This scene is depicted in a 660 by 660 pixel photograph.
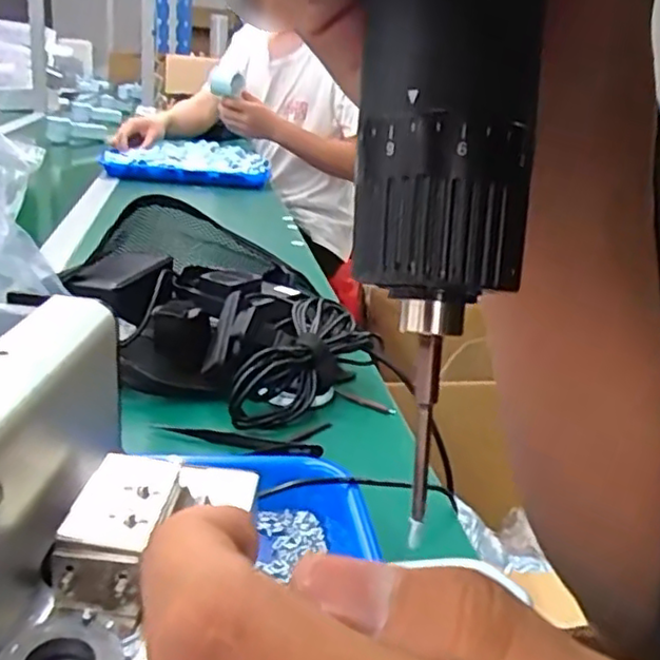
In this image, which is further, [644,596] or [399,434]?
[399,434]

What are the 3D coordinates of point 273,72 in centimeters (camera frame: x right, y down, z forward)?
(-14.7, -67.3, 183.8)

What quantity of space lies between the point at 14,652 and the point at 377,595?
11.7cm

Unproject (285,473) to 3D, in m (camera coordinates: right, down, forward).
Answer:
(-0.024, 0.077, 0.382)

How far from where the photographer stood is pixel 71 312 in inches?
9.57

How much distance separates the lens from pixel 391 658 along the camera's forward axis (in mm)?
98

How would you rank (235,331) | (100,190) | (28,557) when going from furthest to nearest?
(100,190) > (235,331) > (28,557)

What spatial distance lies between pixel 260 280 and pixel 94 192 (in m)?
0.81

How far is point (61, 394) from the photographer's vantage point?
21.0 centimetres

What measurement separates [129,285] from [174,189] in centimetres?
87.1

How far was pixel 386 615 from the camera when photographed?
11.0 centimetres

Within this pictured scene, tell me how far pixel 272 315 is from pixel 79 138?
156.9 centimetres

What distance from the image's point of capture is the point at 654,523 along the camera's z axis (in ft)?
0.75

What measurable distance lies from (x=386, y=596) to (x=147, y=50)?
283.1cm

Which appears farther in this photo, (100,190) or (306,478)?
(100,190)

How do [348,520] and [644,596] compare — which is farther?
[348,520]

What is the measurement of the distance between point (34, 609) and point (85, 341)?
0.08 m

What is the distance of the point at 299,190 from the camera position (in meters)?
1.84

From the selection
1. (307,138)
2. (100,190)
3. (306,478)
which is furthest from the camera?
(307,138)

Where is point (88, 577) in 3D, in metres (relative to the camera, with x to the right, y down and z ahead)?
(-0.069, 0.071, 0.206)

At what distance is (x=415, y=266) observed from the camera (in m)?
0.13

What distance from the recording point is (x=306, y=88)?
1828 millimetres

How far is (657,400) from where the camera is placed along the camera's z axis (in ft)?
0.71
